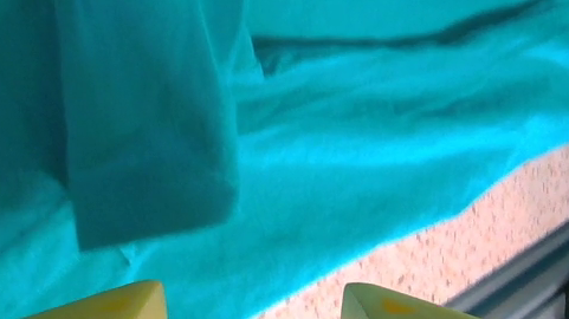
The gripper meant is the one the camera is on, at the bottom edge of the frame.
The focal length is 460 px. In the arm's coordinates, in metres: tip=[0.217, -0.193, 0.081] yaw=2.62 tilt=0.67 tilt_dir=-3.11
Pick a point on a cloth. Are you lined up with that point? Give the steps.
Cloth: at (77, 110)
Where the gripper would land if lowered straight down: (140, 220)
Gap right in the image ≈ -0.023 m
Gap up in the image ≈ 0.038 m
Image right, in the arm's axes = (cos(yaw), sin(yaw)) = (cos(2.62), sin(2.62)) = (-0.867, 0.498)
Image up, in the arm's axes = (-sin(yaw), cos(yaw)) = (-0.498, -0.867)
Move = gap right × image right + gap up × image up = -0.023 × (-0.867, 0.498) + 0.038 × (-0.498, -0.867) = (0.001, -0.044) m
Target = tip + move = (0.217, -0.193) + (0.001, -0.044) = (0.218, -0.237) m
Distance to move = √(0.001² + (-0.044)²) = 0.044 m
Lined up (within 0.02 m)? 0.044 ≥ 0.02, so no
